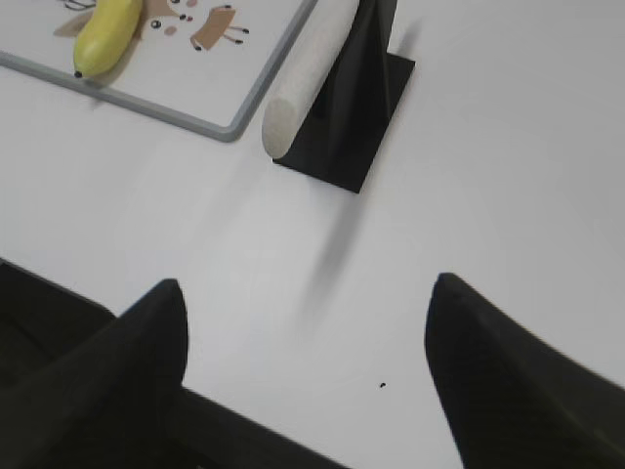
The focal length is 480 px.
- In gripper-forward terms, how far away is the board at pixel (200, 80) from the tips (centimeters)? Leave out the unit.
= 34.6
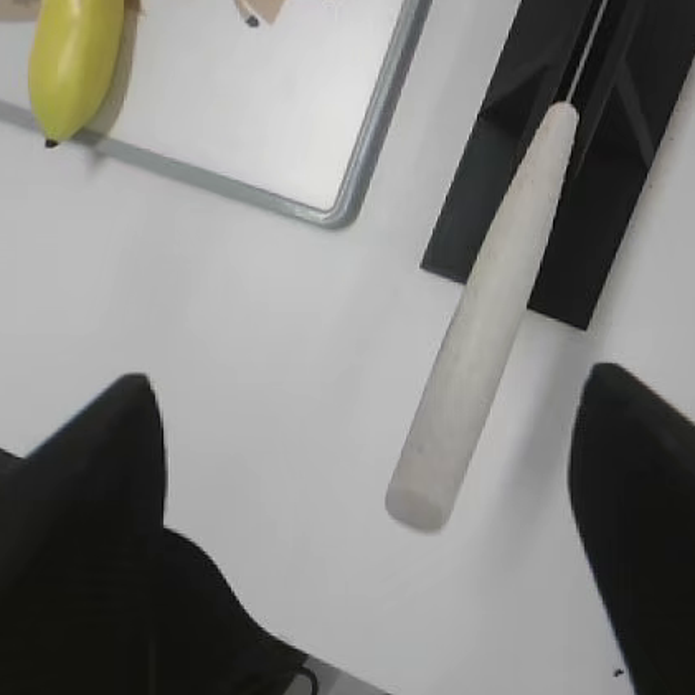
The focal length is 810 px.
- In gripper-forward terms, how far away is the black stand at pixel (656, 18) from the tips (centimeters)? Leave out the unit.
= 25.4
